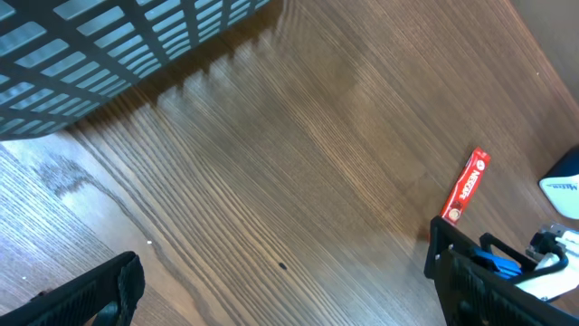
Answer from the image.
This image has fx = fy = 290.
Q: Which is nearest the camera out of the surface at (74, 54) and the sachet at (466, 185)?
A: the surface at (74, 54)
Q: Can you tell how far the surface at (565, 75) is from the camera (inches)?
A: 18.6in
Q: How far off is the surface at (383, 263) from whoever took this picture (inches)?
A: 16.3in
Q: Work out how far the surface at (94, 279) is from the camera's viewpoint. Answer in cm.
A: 7.4cm
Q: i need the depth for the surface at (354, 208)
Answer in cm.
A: 40.5cm
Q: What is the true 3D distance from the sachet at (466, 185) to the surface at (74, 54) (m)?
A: 0.478m
